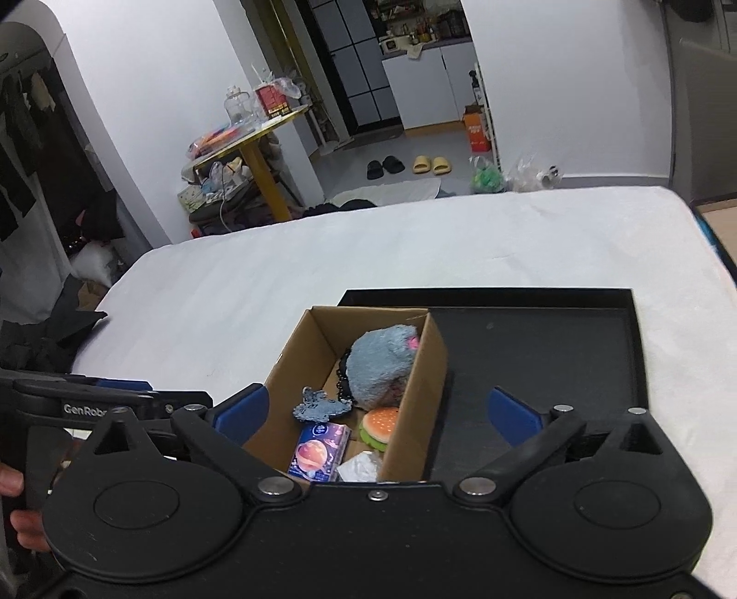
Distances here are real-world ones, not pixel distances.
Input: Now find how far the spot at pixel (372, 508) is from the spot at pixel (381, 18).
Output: 3022 mm
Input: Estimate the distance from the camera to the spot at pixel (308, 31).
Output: 2261 mm
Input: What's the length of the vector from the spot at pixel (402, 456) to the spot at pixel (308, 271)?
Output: 442 mm
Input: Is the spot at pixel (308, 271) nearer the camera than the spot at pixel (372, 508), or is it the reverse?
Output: the spot at pixel (372, 508)
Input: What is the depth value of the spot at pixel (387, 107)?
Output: 2677 mm
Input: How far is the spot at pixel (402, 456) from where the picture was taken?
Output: 243 mm
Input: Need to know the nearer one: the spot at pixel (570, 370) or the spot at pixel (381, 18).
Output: the spot at pixel (570, 370)
